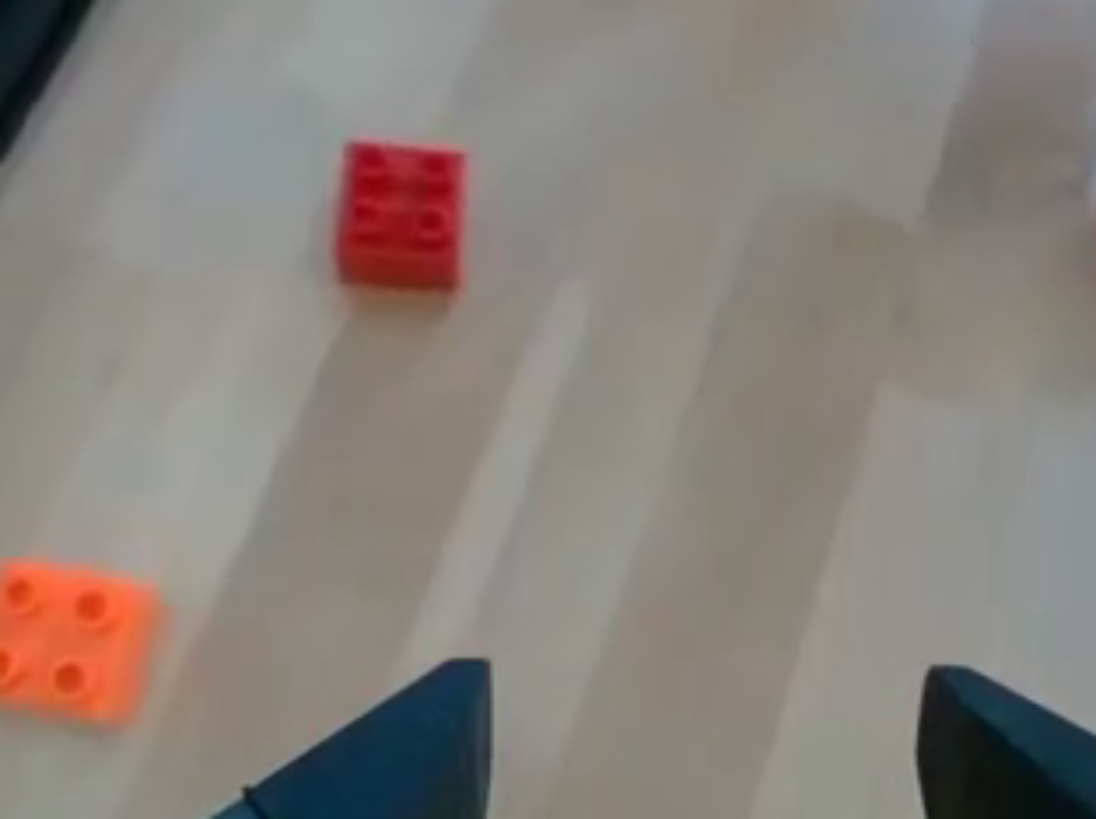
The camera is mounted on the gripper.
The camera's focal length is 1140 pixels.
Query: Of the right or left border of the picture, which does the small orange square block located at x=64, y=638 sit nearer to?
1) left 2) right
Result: 1)
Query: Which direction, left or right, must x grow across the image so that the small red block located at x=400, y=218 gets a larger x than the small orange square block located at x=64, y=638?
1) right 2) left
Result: 1)
